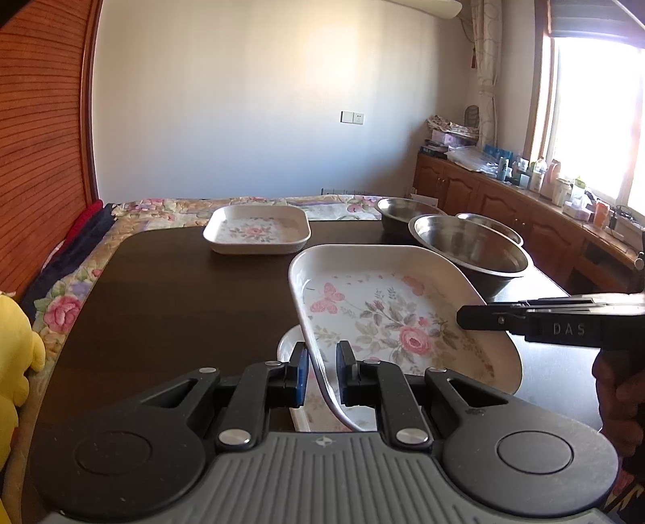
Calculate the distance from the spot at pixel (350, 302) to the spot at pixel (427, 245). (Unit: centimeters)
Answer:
15.5 cm
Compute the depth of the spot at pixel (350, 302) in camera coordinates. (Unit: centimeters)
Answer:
20.5 cm
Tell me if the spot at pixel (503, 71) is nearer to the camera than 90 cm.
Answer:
no
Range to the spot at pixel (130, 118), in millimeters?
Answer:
1501 mm
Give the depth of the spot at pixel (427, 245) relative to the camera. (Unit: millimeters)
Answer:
316 mm
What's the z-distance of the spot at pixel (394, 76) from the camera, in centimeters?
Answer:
179.7 cm
